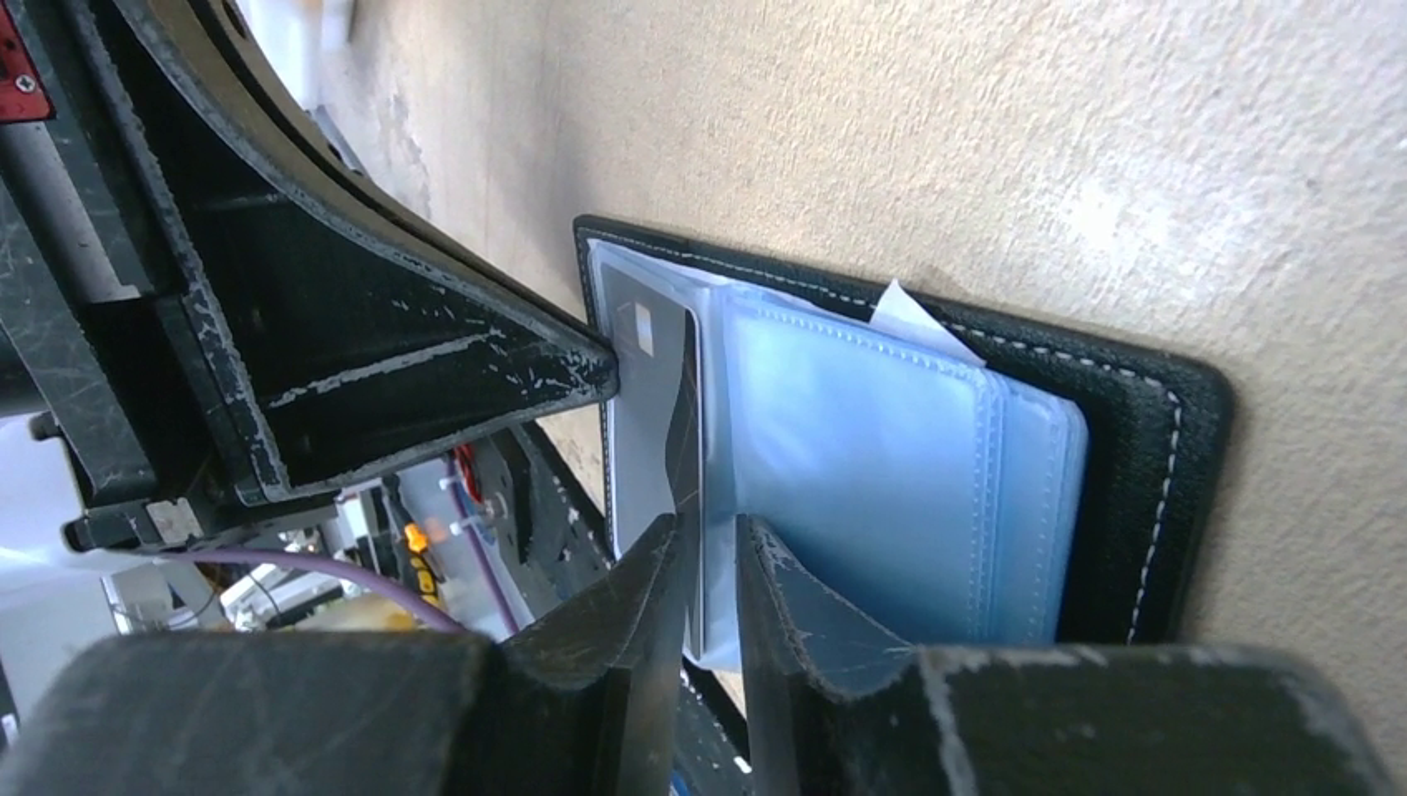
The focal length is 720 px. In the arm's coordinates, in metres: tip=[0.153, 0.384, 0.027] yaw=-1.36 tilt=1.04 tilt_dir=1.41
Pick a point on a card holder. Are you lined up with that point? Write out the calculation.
Card holder: pixel (1150, 397)
Where the gripper would land, going straight down: (723, 529)
Error right in the image ≈ 0.068 m
Error up in the image ≈ 0.058 m
Image right, in the arm's axes = (cos(yaw), sin(yaw)) = (cos(-1.36), sin(-1.36)) = (0.209, -0.978)
Image up, in the arm's axes = (-sin(yaw), cos(yaw)) = (0.978, 0.209)
Move = error right × image right + error up × image up = 0.068 × (0.209, -0.978) + 0.058 × (0.978, 0.209) = (0.071, -0.054) m
Goal = tip + move = (0.153, 0.384) + (0.071, -0.054) = (0.224, 0.330) m
Distance to move = √(0.071² + (-0.054)²) = 0.089 m
Lined up (within 0.02 m)? 0.089 ≥ 0.02, so no
